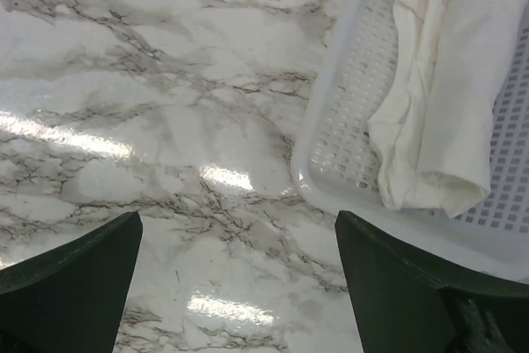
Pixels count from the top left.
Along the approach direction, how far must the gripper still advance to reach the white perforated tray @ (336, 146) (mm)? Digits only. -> 196
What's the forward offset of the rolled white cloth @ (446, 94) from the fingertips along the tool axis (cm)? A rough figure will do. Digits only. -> 22
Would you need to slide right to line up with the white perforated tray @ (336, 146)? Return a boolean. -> true
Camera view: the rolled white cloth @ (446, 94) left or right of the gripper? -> right
